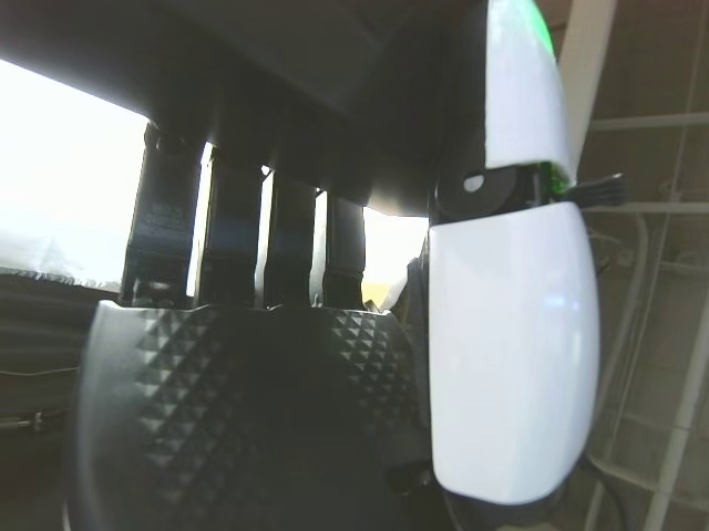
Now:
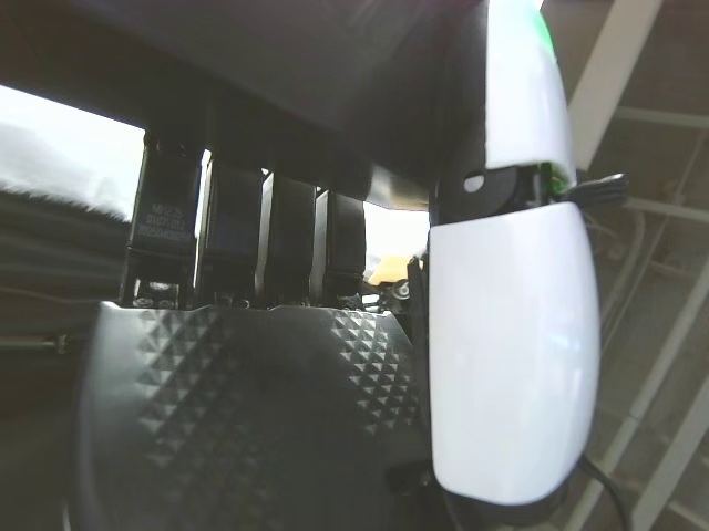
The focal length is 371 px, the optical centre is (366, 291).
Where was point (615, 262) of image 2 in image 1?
[626, 269]
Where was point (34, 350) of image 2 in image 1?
[10, 430]
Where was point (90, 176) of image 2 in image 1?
[34, 246]
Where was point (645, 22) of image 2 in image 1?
[601, 38]
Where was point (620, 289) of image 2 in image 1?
[637, 294]
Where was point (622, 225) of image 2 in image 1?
[623, 230]
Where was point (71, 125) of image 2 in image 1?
[9, 199]
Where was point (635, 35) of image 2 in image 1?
[594, 51]
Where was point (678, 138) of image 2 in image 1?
[660, 138]
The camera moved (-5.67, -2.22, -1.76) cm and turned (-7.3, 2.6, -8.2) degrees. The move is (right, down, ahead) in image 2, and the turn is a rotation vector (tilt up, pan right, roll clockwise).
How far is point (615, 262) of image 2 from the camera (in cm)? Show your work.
Match in image 1: (626, 269)
Lens distortion: small
Without the rotation = (626, 269) rotated by (7.3, -2.6, 8.2) degrees = (608, 258)
Parallax in x = 608 − 615 = -7 px, too small to triangulate
Depth ≈ 227.7 cm
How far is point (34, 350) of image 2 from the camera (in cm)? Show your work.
Match in image 1: (10, 430)
Lens distortion: too large to triangulate
Depth ≈ 42.8 cm
